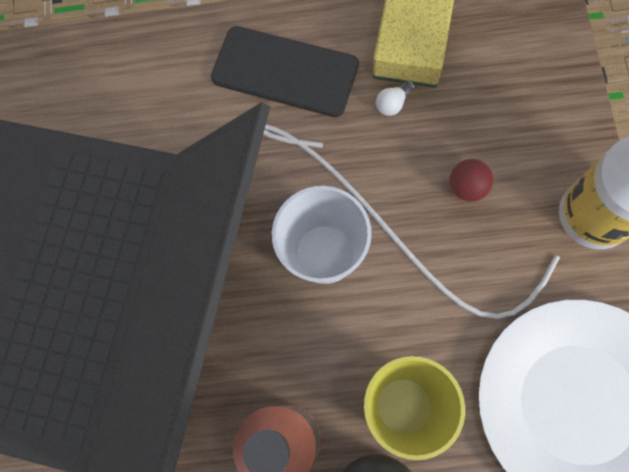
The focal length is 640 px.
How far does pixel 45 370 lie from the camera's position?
578 millimetres

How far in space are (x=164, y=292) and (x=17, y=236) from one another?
19.6 centimetres

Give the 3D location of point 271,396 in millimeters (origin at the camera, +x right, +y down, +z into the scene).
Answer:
(-38, 144, 573)

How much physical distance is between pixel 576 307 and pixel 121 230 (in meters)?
0.421

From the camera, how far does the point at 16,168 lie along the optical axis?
63.0cm

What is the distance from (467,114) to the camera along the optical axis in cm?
63.1

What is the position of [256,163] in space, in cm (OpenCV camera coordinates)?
(-5.7, -7.2, 63.0)

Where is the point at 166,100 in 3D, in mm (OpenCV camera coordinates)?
(-152, -139, 653)

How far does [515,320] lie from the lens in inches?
22.10

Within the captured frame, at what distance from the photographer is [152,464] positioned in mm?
421

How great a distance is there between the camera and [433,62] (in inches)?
23.78

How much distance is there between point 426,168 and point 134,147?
0.288 meters

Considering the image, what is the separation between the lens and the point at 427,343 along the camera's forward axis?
0.578 metres

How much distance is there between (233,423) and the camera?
0.569m

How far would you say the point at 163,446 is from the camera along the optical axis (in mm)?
415

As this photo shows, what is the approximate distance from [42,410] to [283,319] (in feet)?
0.755
